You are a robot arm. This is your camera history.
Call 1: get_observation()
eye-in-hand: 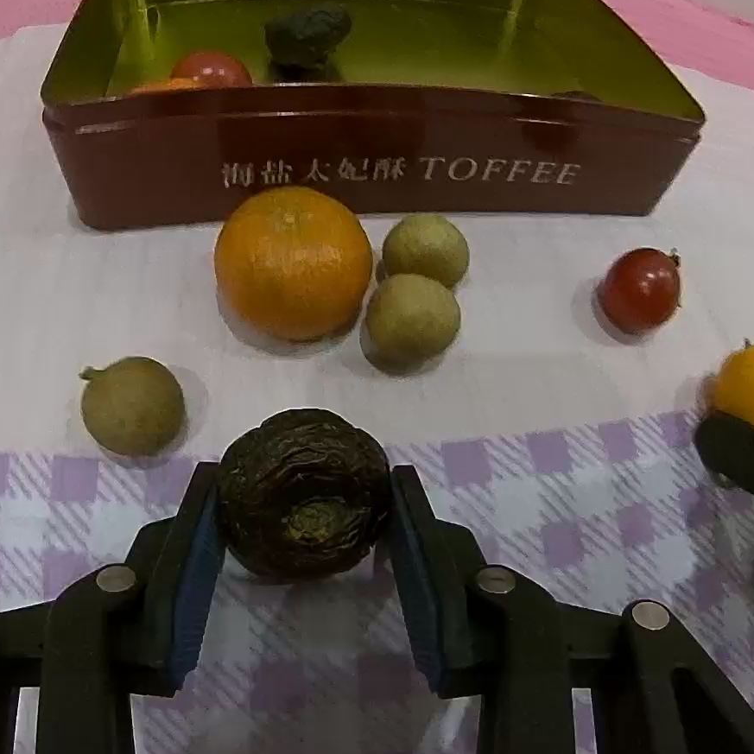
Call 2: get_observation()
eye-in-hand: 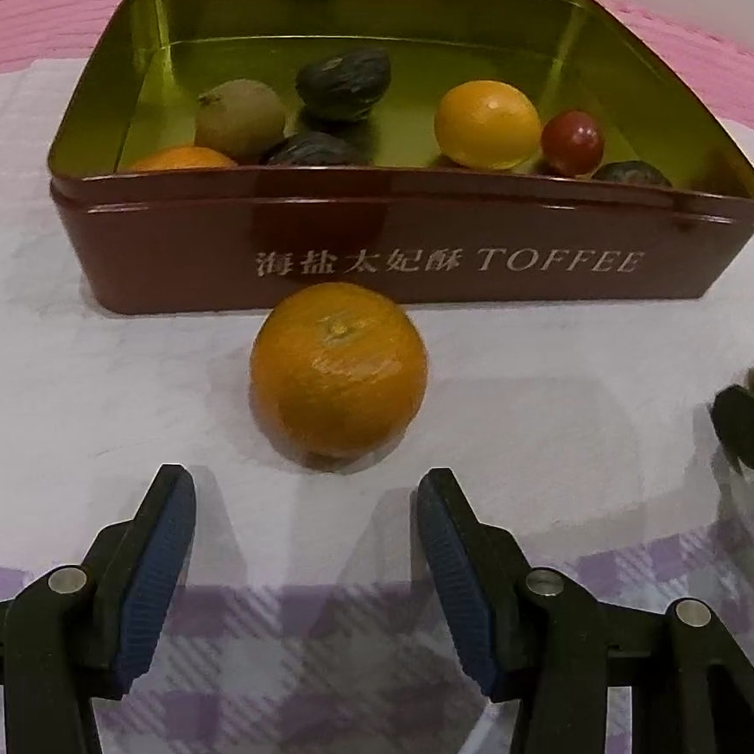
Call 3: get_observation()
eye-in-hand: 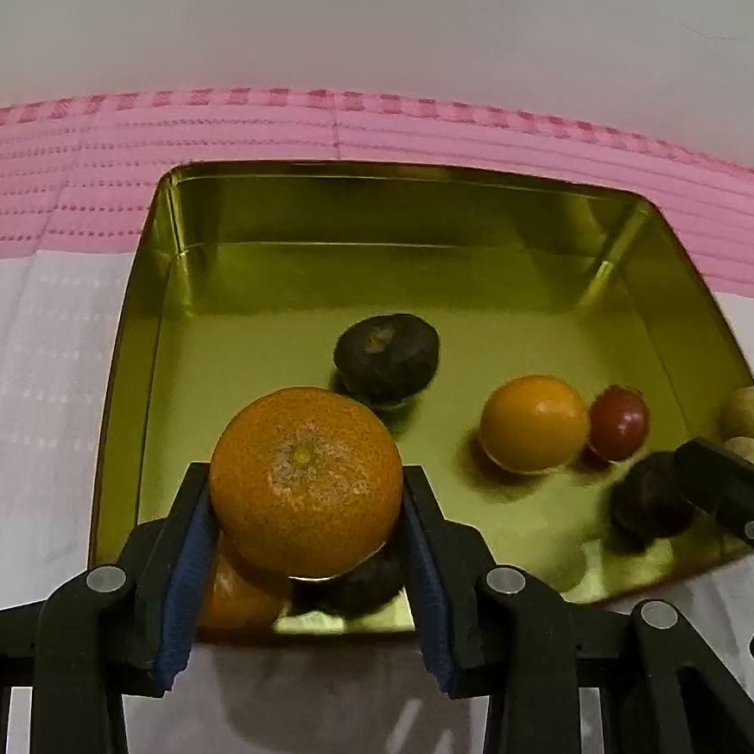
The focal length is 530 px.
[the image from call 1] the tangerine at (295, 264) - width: 4.1 cm.
